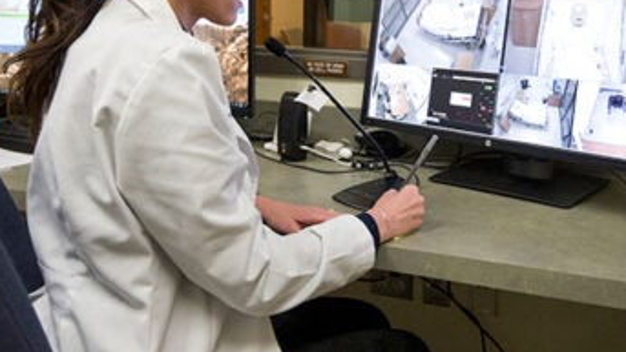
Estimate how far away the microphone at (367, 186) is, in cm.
115.8
